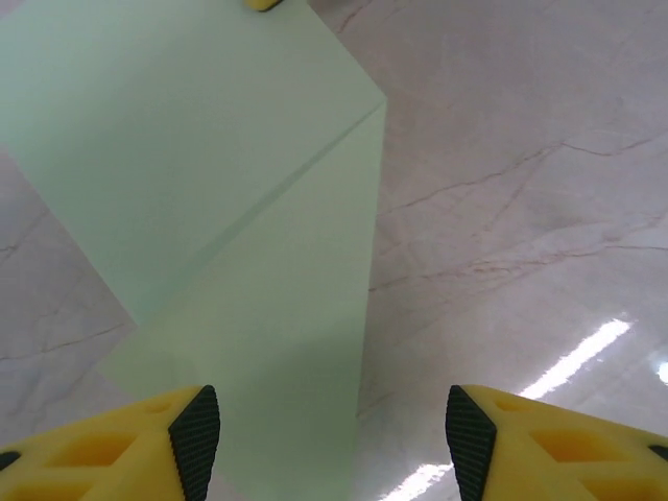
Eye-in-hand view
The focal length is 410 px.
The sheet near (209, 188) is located 8.5 cm from the end effector's fingertips.
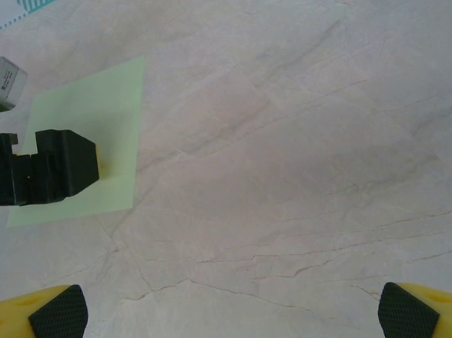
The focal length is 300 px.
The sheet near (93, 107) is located 34.7 cm from the end effector's fingertips.
